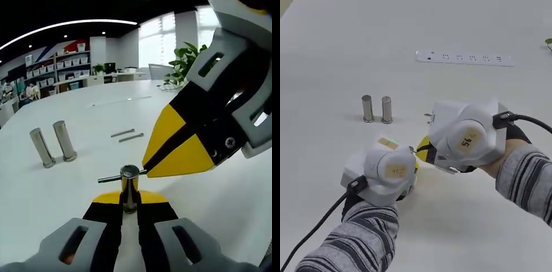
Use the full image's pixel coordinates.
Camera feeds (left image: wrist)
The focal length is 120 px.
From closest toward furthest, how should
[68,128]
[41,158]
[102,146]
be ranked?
[41,158] → [102,146] → [68,128]

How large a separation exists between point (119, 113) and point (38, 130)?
0.242m

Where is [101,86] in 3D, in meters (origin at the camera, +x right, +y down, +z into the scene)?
(-0.252, -0.371, 0.827)

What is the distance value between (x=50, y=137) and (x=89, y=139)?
10.8 cm

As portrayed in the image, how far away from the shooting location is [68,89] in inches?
142.26

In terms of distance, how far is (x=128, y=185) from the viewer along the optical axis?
0.088 m

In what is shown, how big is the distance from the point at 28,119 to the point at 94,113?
0.314 meters

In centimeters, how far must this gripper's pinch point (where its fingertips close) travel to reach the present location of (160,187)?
4.5

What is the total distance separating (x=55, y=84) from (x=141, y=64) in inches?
112.81

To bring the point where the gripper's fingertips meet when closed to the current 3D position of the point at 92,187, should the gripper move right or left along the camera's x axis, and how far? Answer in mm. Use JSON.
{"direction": "left", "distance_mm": 50}

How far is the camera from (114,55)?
4.448 metres

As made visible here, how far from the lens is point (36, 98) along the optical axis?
106.57 inches

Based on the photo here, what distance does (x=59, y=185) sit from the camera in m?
0.132

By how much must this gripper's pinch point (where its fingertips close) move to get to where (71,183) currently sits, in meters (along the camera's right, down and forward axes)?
(-0.082, 0.004, 0.022)

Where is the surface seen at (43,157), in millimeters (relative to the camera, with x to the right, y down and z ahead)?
(-145, 33, 147)

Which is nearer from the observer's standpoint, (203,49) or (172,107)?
(172,107)

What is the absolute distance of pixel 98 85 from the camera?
0.911 meters

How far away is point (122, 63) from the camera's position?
178.97 inches

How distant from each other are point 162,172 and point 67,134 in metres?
0.151

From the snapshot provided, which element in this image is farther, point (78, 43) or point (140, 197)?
point (78, 43)

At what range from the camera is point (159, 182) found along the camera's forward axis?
14.7 cm

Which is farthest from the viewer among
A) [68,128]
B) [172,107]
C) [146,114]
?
[146,114]

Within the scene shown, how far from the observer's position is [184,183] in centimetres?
14.4

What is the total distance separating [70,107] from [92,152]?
12.75 inches

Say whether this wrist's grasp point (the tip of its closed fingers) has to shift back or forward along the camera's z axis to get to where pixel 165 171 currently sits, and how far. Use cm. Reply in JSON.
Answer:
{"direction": "back", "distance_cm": 4.3}

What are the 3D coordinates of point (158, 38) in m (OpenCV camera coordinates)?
(0.723, -2.866, 2.655)

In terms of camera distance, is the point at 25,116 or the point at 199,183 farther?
the point at 25,116
